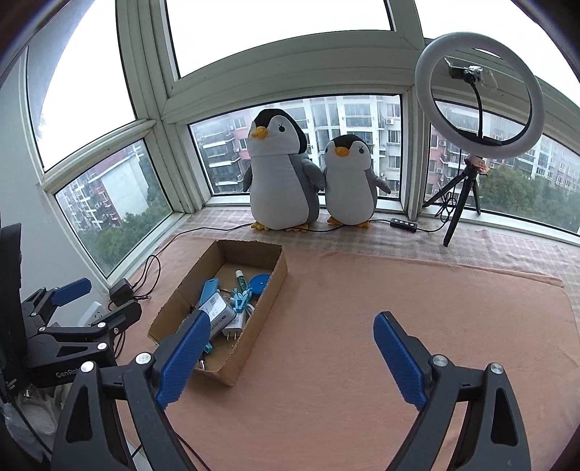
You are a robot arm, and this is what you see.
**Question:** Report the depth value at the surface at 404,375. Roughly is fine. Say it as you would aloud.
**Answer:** seven centimetres

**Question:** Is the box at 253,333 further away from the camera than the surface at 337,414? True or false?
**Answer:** true

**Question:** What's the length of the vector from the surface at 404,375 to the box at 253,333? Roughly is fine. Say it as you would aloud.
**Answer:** thirty centimetres

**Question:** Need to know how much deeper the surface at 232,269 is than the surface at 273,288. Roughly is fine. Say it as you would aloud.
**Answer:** ten centimetres

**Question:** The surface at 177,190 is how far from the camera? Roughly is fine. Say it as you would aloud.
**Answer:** seventy centimetres

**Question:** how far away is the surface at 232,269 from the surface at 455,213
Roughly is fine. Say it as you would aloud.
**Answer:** fifty-two centimetres

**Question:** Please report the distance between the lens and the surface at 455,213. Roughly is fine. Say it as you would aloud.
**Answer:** forty centimetres

